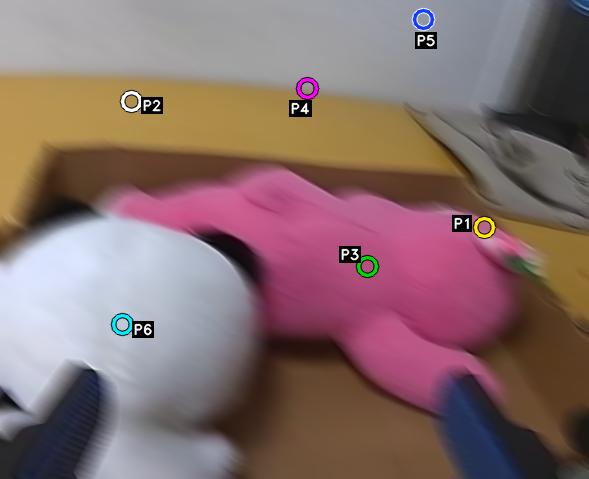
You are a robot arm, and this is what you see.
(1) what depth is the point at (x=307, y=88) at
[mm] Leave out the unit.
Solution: 934
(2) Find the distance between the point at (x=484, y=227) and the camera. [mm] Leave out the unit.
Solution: 399
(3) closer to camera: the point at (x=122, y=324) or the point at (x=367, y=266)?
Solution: point at (x=122, y=324)
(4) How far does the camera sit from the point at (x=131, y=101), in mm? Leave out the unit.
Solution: 727
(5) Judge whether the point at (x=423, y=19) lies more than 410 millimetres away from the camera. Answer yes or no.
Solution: Yes
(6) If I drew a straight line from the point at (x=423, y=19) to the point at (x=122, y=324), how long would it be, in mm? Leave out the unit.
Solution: 902
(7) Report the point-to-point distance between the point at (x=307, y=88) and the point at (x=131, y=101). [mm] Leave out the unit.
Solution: 352
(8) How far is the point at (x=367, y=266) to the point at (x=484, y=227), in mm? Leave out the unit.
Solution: 111
